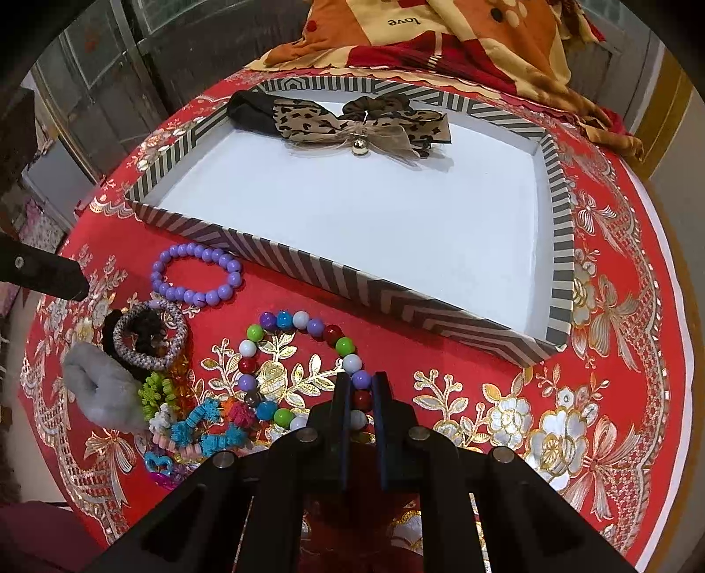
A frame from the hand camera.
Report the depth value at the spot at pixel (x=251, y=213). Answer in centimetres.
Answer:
17.8 centimetres
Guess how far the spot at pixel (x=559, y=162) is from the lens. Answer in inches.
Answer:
5.6 inches
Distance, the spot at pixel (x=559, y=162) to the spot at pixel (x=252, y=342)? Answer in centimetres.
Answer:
25.3 centimetres
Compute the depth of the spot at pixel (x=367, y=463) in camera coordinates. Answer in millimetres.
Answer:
115 millimetres
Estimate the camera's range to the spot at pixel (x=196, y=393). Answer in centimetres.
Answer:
13.3 centimetres
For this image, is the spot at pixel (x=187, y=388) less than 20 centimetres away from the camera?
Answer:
yes
